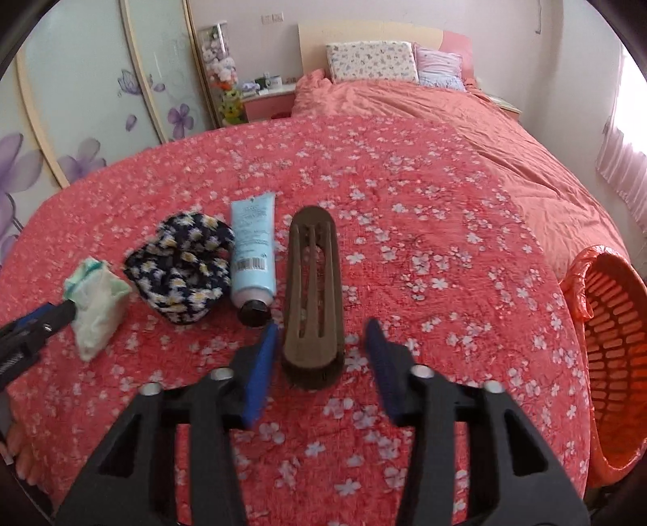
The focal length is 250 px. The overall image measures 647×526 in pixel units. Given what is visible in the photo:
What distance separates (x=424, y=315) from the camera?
129 mm

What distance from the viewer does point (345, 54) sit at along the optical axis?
1311 mm

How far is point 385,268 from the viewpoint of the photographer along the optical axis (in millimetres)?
150

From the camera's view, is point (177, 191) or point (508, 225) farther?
point (177, 191)

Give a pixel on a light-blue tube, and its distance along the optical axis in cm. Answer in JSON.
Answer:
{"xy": [253, 247], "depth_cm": 14.1}

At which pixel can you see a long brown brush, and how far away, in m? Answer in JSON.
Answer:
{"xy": [313, 283], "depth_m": 0.125}

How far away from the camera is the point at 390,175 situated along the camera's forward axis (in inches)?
8.34

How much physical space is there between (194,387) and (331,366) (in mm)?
57

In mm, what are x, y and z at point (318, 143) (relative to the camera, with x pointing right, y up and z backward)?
(-5, 139, -262)

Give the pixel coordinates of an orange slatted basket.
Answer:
[606, 364]

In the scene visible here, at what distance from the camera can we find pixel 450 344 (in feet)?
0.384

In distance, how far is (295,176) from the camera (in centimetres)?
21.9

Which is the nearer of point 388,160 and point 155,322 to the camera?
point 155,322

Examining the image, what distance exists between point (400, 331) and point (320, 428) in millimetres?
65

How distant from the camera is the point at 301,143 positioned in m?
0.263

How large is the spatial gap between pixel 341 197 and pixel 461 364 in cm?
14.8

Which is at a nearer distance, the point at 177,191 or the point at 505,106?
the point at 177,191

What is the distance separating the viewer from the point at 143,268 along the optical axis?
0.105 meters

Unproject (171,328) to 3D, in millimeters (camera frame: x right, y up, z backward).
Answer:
(-96, -41, -132)

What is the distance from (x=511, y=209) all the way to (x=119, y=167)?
0.611 m
